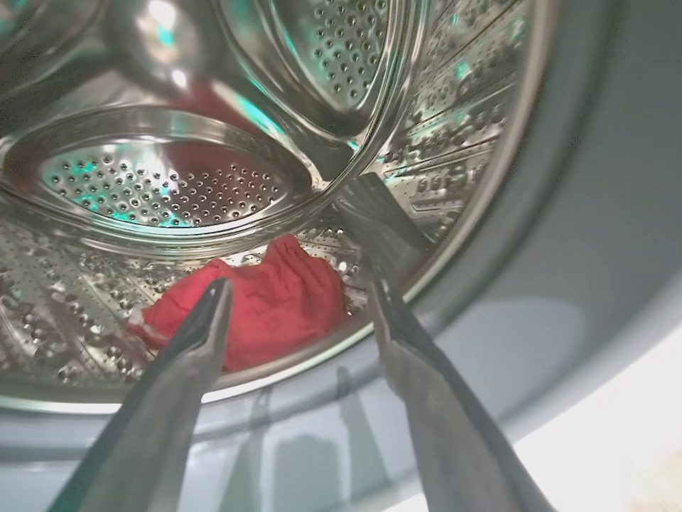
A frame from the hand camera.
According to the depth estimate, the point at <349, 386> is 8.1in from the camera.
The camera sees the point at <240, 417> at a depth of 8.2in.
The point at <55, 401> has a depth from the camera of 7.4in.
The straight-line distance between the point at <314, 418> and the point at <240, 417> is 1.8in.
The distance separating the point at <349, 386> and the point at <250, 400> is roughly 2.5in.
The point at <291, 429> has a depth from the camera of 7.8in.
